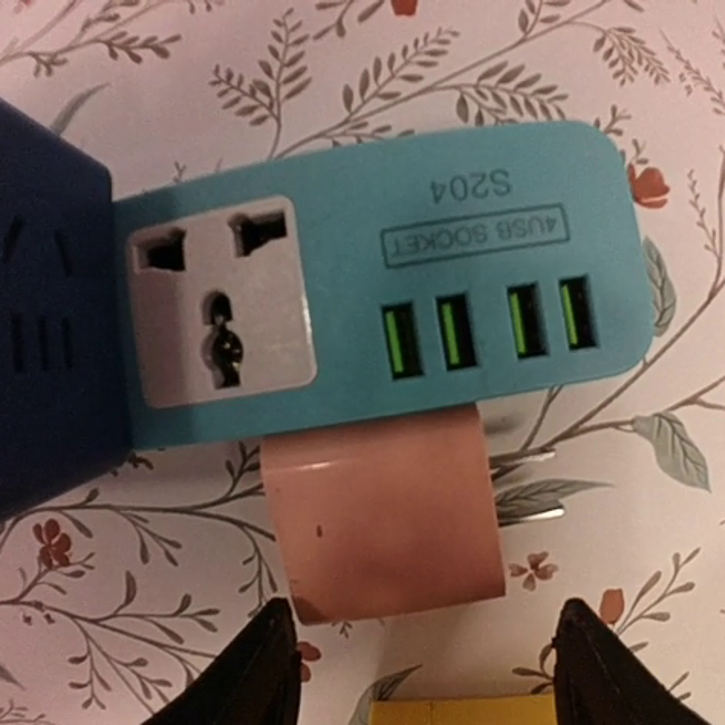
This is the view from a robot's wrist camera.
1. Quick check: width of the teal power strip at [418, 274]? Reply in plain English.
It measures about 4.7cm.
